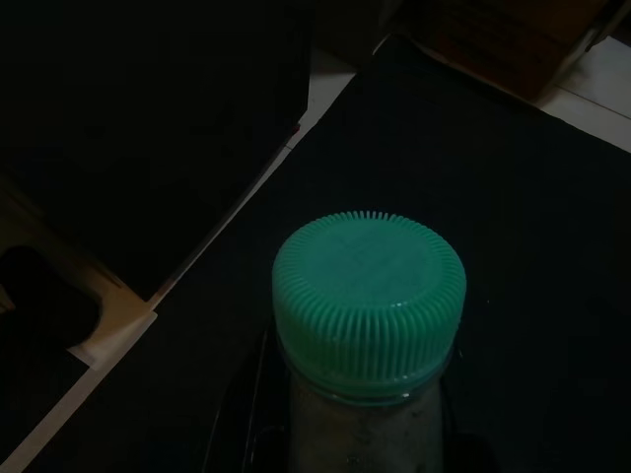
(1) Given the surface at 253,198 and the surface at 289,346, return the one farther from the camera.
Solution: The surface at 253,198.
(2) Given the green ribbed cap @ 368,304 and the surface at 534,82, return the one farther from the camera.
Solution: The surface at 534,82.
(3) Given the surface at 98,195 and the surface at 512,76, return the one farther from the camera.
Solution: The surface at 512,76.
